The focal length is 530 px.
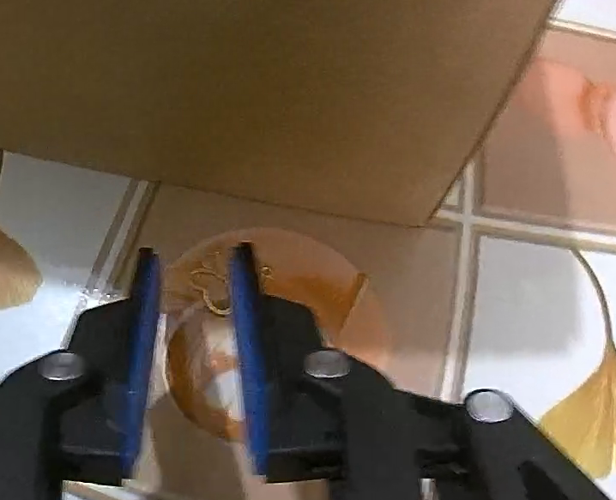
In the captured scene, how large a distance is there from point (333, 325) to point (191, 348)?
0.124ft

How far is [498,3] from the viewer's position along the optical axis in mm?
76

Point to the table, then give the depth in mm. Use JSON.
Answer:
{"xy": [569, 303], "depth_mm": 147}

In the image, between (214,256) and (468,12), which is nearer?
(468,12)

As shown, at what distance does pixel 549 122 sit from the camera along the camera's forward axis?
0.171 meters

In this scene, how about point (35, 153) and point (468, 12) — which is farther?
point (35, 153)

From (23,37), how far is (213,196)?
73mm

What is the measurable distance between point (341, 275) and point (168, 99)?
0.068m

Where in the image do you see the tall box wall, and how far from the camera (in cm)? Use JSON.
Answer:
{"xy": [141, 1], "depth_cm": 8.3}

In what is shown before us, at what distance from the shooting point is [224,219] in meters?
0.151

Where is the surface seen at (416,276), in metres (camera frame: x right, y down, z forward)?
(0.031, 0.008, 0.149)

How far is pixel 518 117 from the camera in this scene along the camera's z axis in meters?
0.171

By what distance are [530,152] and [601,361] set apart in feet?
0.239

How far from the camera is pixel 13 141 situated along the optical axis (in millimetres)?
143

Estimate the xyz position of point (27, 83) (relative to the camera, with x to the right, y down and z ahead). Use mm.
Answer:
(-68, -39, 112)

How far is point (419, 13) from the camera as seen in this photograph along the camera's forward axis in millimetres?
80

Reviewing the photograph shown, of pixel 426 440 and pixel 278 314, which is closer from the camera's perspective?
pixel 426 440

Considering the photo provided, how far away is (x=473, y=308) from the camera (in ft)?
0.480

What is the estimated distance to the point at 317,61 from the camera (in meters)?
0.095
